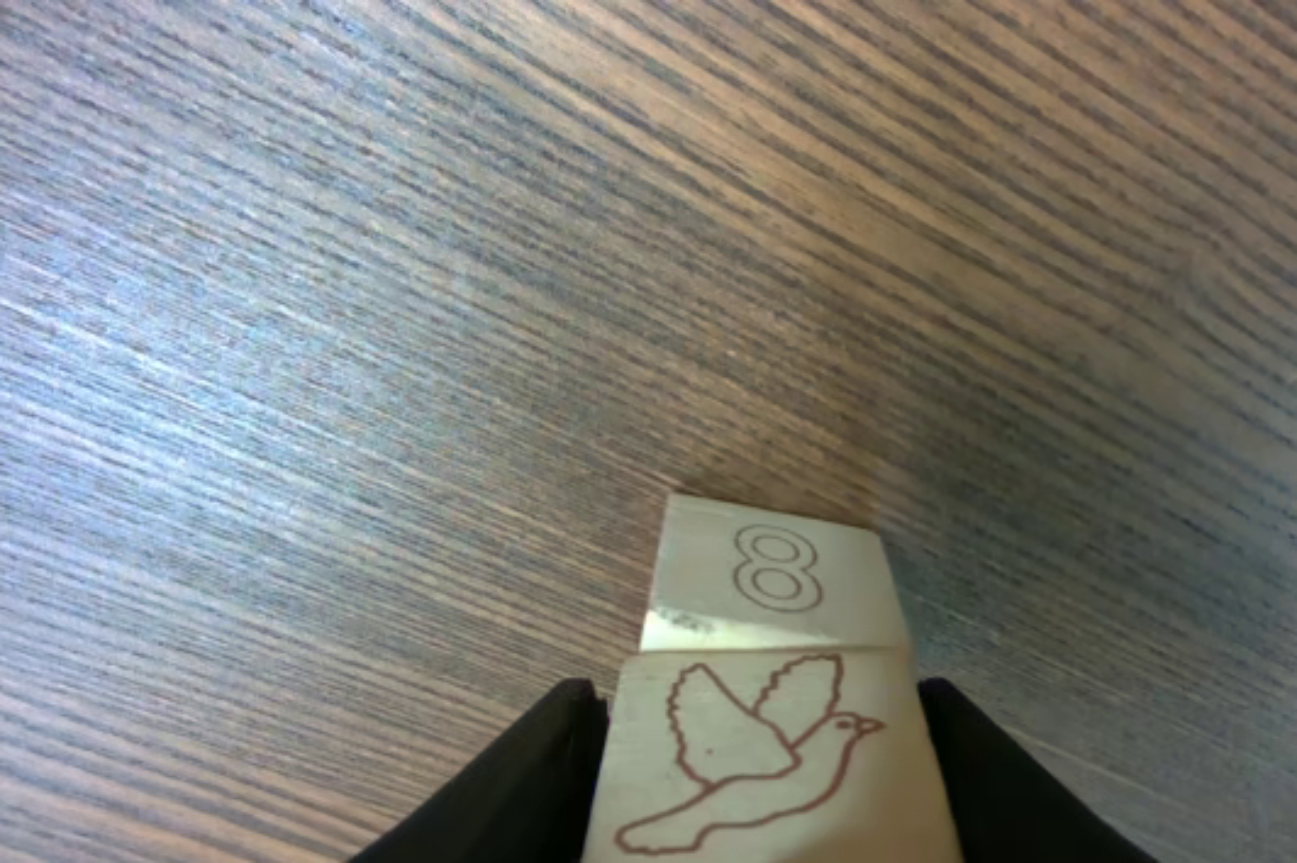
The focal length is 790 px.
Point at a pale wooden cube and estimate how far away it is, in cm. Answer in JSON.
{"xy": [771, 778], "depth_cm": 6.9}
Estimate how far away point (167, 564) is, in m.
0.117
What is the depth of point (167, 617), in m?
0.120
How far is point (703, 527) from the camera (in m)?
0.105
